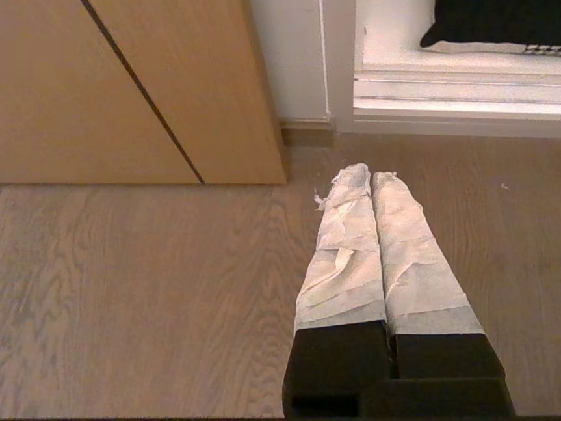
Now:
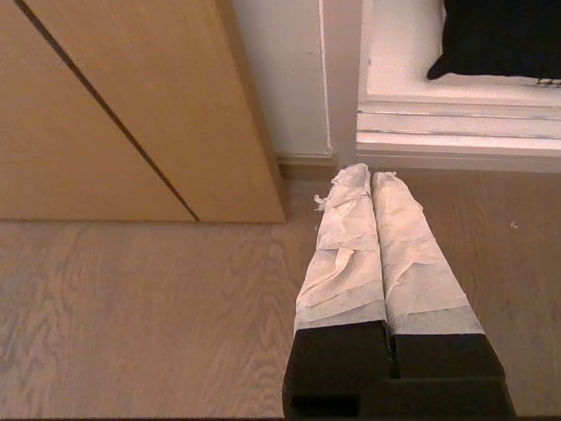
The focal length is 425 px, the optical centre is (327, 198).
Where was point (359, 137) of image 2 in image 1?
[356, 103]
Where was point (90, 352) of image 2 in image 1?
[100, 304]
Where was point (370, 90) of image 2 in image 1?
[366, 59]
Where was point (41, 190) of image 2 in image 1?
[55, 148]
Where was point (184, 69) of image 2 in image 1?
[193, 12]
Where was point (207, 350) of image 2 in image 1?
[212, 302]
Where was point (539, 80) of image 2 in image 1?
[526, 46]
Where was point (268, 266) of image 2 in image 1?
[270, 225]
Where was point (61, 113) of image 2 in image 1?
[78, 61]
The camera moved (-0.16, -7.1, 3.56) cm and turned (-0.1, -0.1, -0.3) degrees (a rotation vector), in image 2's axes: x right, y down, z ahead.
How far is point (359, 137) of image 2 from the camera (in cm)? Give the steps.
Same point in image 1: (356, 103)
Lens distortion: small
With the camera's turn undone = (356, 103) rotated by (0.1, 0.1, 0.3) degrees = (357, 102)
Parallax in y = 102 - 137 = -35 px
Pixels from centre = 102 - 198 = -96 px
Depth = (focal length × move down - pixels from centre × move ahead) / parallax = (425 × (-7.1) - (-96) × 3.56) / (-35) = (-3017.5 - (-341.76)) / (-35) = -2675.74 / (-35) = 76.4 cm
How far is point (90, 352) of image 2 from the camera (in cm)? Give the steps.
Same point in image 1: (100, 304)
Lens distortion: small
With the camera's turn undone = (100, 304) rotated by (0.1, 0.1, 0.3) degrees = (101, 302)
Parallax in y = 302 - 352 = -50 px
Pixels from centre = 302 - 198 = 104 px
Depth = (focal length × move down - pixels from centre × move ahead) / parallax = (425 × (-7.1) - 104 × 3.56) / (-50) = (-3017.5 - 370.24) / (-50) = -3387.74 / (-50) = 67.8 cm
